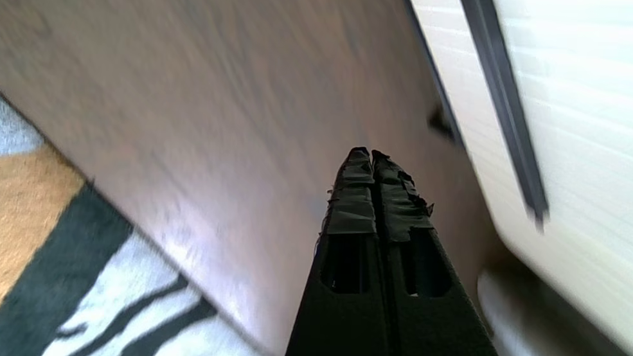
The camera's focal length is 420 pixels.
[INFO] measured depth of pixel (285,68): 55.7 centimeters
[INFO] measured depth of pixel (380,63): 57.9 centimeters
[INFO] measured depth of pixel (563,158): 28.7 centimeters
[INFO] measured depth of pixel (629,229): 25.4 centimeters
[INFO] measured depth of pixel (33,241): 56.1 centimeters
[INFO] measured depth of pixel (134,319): 64.6 centimeters
